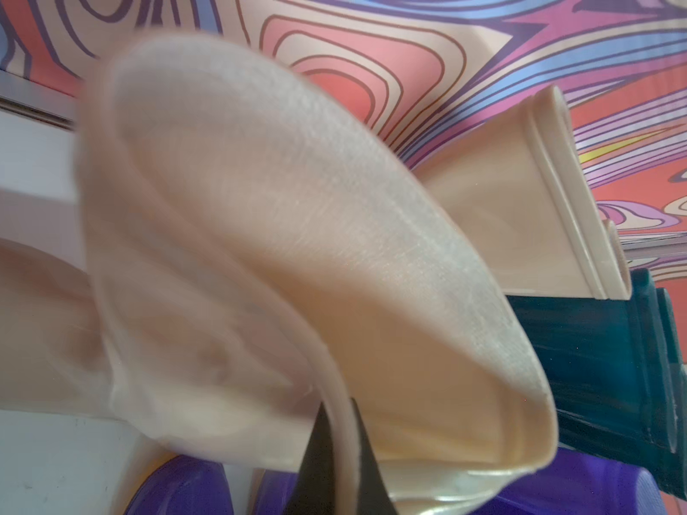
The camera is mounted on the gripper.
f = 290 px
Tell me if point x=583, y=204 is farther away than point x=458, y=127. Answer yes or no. No.
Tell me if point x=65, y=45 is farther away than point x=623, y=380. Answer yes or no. No.
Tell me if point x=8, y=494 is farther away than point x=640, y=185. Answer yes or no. No.
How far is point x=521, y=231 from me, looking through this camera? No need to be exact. 0.21 m.
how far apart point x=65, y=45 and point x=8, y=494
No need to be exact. 0.29 m.
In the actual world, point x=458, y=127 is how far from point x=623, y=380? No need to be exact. 0.29 m.
